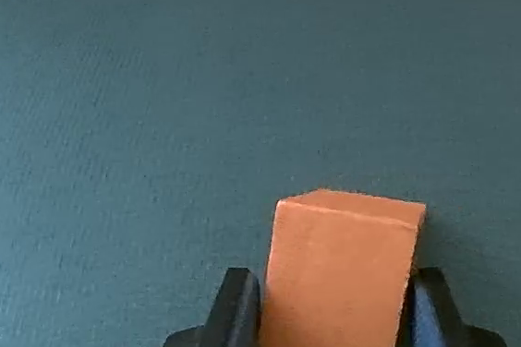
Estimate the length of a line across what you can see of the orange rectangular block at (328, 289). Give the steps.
True size ≈ 3.0 cm
Edges: (266, 276), (401, 305)
Size in the image = sqrt((401 - 266)^2 + (305 - 276)^2) = 138 px
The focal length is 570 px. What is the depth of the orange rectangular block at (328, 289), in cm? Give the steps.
Distance = focal length * true size / size in the image = 570 * 3.0 / 138 = 12.4 cm
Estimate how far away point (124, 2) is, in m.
0.224
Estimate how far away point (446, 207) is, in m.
0.167
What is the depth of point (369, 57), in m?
0.211
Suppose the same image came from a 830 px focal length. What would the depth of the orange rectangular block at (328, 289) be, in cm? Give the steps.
Distance = focal length * true size / size in the image = 830 * 3.0 / 138 = 18.0 cm
